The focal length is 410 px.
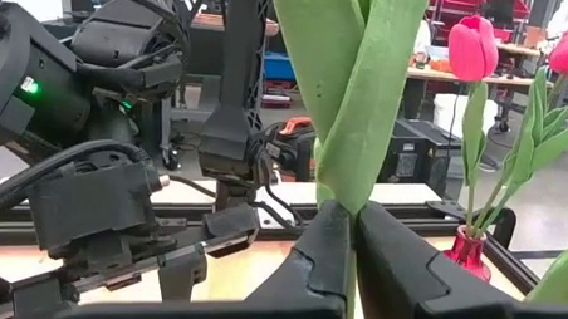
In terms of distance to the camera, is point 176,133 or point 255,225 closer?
point 255,225

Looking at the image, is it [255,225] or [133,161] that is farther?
[255,225]

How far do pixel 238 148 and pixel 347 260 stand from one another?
0.44 m

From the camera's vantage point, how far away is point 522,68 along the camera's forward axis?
3.54m

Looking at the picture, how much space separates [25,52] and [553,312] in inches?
10.04

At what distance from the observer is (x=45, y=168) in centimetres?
21.5

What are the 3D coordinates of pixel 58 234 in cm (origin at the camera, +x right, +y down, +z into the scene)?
(-11.5, 3.8, 21.7)

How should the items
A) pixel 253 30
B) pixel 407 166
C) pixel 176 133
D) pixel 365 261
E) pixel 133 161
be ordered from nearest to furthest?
pixel 365 261 → pixel 133 161 → pixel 253 30 → pixel 407 166 → pixel 176 133

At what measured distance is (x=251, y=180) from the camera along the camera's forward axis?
0.54 m

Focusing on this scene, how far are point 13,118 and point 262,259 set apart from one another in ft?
1.22

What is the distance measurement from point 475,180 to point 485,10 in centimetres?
436.5

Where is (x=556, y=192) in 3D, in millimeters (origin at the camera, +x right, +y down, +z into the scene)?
(2027, 249, 2875)

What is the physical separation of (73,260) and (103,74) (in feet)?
0.38

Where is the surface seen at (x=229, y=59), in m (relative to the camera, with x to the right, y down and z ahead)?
(-0.066, -0.122, 0.499)

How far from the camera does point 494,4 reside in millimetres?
3932

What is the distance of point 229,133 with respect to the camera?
0.51 metres

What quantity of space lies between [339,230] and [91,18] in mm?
314

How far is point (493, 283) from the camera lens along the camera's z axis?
1.719ft

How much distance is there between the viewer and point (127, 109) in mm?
299

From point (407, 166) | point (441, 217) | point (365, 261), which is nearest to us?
point (365, 261)

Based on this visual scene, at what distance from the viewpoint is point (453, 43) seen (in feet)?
0.94

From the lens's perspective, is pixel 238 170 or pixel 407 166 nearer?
pixel 238 170

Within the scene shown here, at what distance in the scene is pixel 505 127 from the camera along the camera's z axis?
4093 millimetres
